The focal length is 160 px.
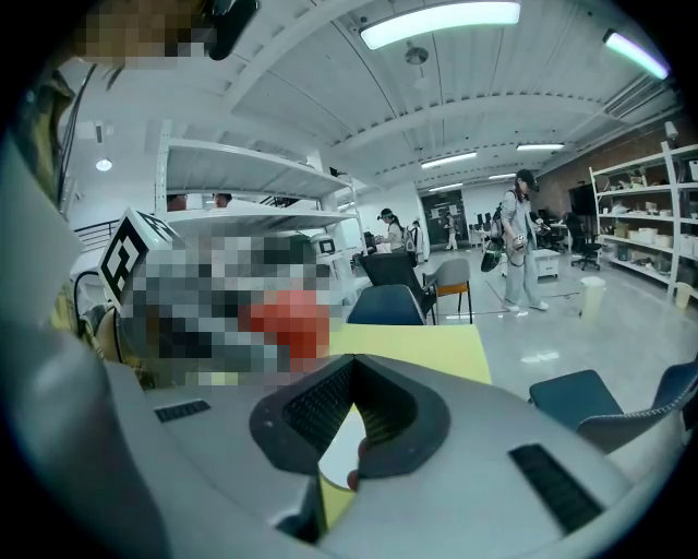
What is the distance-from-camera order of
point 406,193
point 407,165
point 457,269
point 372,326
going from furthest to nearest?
point 406,193 → point 407,165 → point 457,269 → point 372,326

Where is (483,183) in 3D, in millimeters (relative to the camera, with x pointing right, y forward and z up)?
(4534, 4381, 3188)

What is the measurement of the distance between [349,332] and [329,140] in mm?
3117

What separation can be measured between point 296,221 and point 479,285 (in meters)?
3.031

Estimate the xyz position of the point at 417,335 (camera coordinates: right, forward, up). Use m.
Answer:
(0.217, 0.519, -0.204)

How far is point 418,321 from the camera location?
0.755 m

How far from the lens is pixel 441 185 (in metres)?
4.873

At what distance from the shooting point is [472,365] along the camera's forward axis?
326 mm

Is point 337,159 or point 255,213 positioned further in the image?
point 337,159

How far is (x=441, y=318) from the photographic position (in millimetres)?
1922

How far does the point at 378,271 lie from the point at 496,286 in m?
2.382

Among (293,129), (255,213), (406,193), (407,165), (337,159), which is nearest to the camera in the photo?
(255,213)

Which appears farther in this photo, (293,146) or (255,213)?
(293,146)

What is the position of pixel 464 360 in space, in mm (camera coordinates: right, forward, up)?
(288, 351, -221)

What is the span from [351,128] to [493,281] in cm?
360.0

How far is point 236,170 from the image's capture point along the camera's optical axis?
981 mm

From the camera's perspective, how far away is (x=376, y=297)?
93.3cm

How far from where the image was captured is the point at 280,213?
106.9cm

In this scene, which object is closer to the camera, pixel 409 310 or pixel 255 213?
pixel 409 310

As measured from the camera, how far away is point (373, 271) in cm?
133.9

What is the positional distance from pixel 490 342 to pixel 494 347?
9.2 cm

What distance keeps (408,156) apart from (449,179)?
2.428 m

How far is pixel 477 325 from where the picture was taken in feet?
5.049
